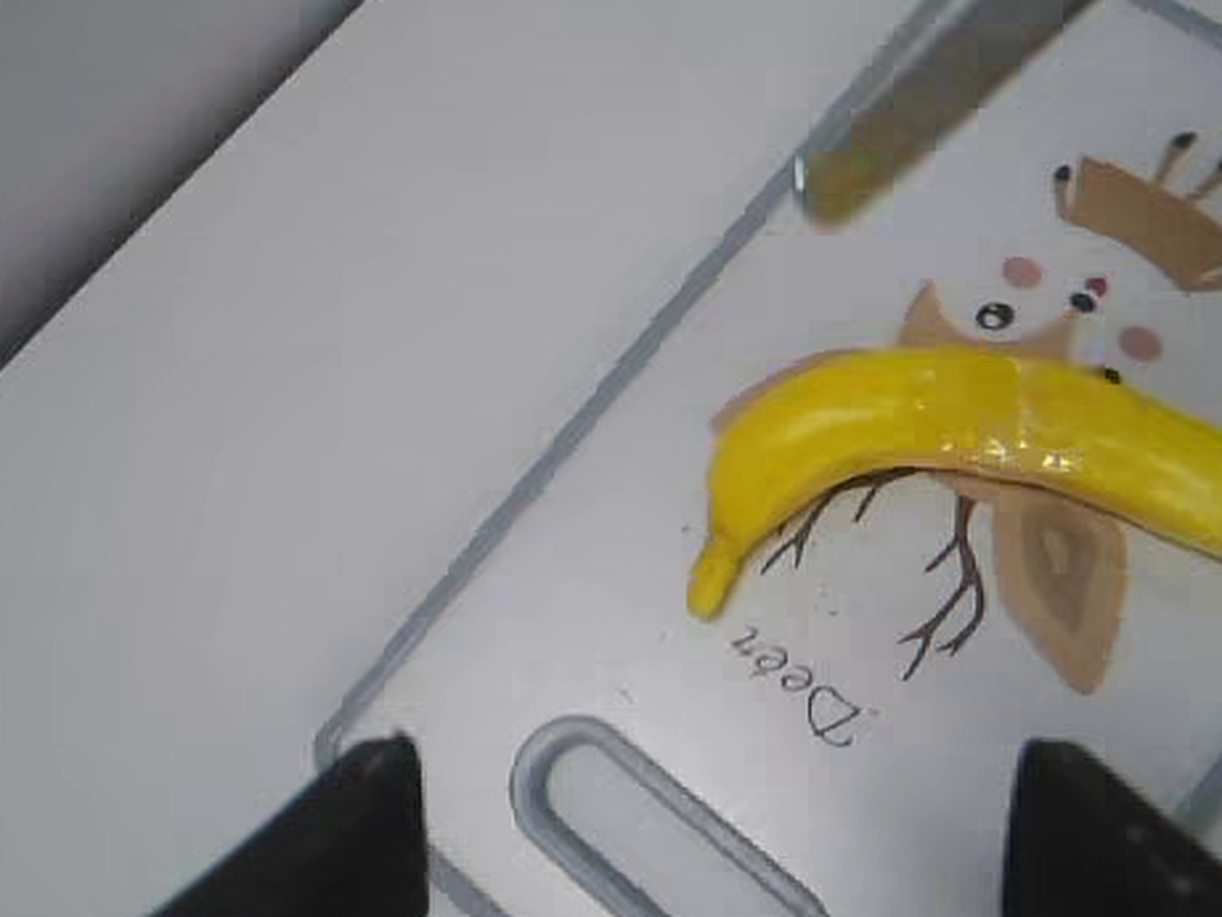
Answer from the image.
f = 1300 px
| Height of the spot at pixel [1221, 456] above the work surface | 0.033 m. |
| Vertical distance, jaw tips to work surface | 0.268 m. |
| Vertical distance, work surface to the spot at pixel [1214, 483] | 0.034 m. |
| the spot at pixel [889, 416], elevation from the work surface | 0.035 m. |
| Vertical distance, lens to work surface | 0.391 m. |
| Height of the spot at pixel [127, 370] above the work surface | 0.000 m. |
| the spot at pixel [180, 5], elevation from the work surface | 0.036 m. |
